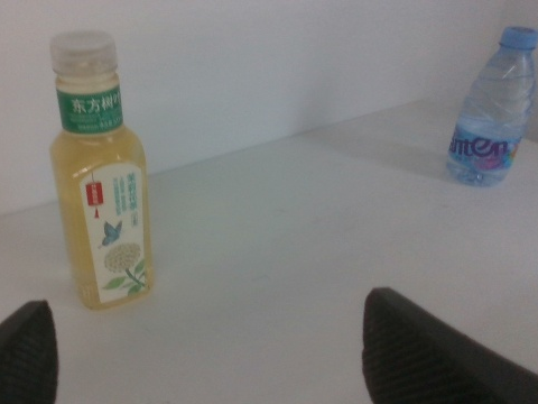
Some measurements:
Input: Please estimate how far the tea bottle at pixel (104, 181) lies ahead of the gripper tips along its pointing axis.
Output: ~0.222 meters
Input: Looking at the gripper, is the tea bottle at pixel (104, 181) off to its left or its right?
Output: left
